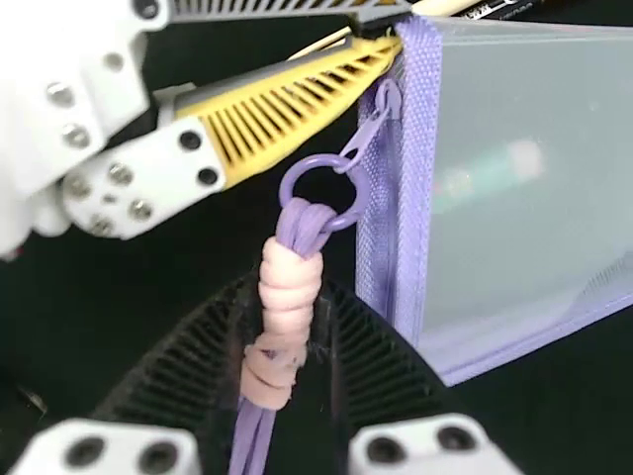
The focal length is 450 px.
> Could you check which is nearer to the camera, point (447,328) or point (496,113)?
Point (496,113).
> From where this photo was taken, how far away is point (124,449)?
0.07 meters.
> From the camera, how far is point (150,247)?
0.23 meters.
